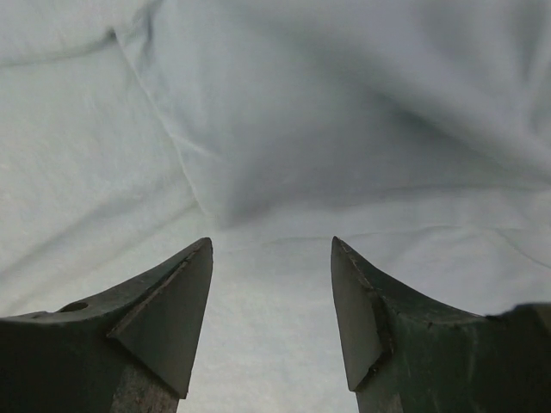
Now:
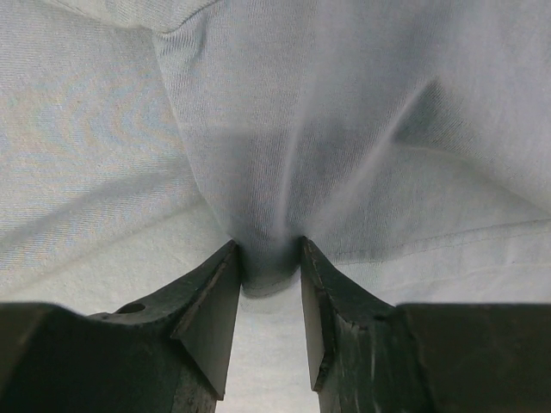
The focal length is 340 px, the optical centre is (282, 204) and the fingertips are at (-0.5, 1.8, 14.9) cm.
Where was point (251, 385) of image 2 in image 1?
[234, 371]
